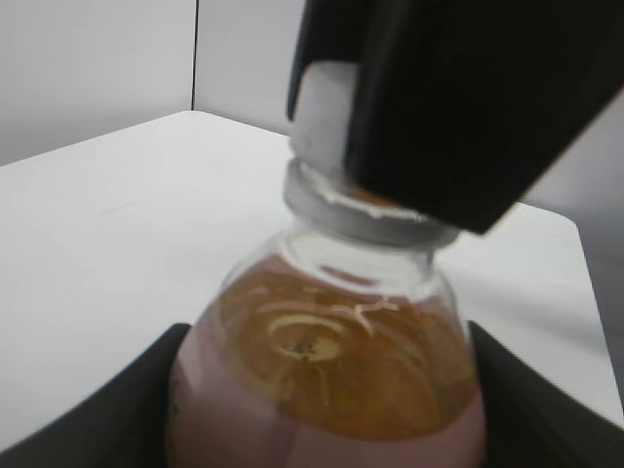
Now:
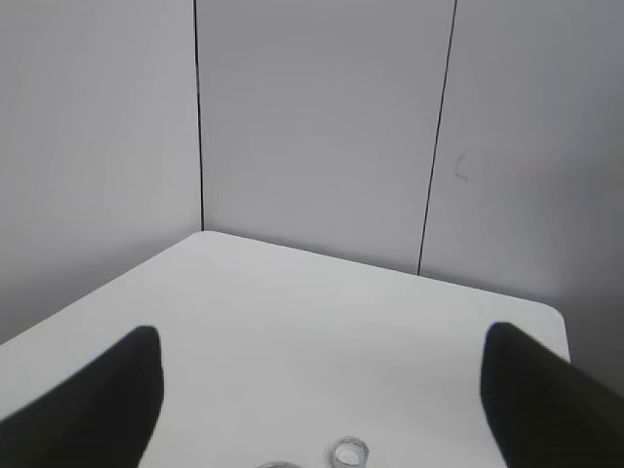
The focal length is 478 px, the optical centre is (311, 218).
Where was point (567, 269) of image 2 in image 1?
[584, 177]
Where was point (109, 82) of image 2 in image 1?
out of view
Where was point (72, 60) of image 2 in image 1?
out of view
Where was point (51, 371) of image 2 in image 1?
[1, 208]
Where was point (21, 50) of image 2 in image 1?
out of view
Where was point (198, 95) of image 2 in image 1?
out of view
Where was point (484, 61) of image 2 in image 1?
out of view
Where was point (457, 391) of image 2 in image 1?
[467, 276]
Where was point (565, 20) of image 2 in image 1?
out of view
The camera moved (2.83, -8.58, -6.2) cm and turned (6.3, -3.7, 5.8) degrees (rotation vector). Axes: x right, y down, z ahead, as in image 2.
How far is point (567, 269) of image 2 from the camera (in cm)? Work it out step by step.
Match in image 1: (584, 177)
Lens distortion: small
Without the rotation = (584, 177) rotated by (-6.3, 3.7, -5.8) degrees = (621, 199)
Parallax in y = 199 − 269 = -70 px
Pixels from centre = 199 − 218 = -19 px
Depth = (focal length × move down − pixels from centre × move ahead) / parallax = (478 × (-8.58) − (-19) × (-6.2)) / (-70) = (-4101.24 − 117.8) / (-70) = -4219.04 / (-70) = 60.3 cm
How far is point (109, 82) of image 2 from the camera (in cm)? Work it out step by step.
Match in image 1: out of view, so can't triangulate
Depth ≈ 59.0 cm
